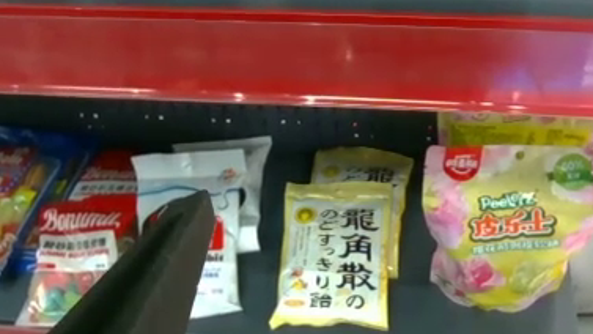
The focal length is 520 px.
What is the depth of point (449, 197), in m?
0.485
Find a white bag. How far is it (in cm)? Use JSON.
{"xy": [173, 174], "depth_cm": 64.1}
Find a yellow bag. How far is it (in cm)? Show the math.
Position in the image: (337, 213)
Endpoints: (328, 325), (333, 184)
Apparent size = √((333 − 328)² + (325 − 184)²) = 141 px
Physical size ≈ 17.5 cm
Depth = focal length × physical size / apparent size = 520 × 17.5 / 141 = 64.5 cm
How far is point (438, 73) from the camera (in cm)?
22.1
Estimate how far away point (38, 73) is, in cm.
24.0
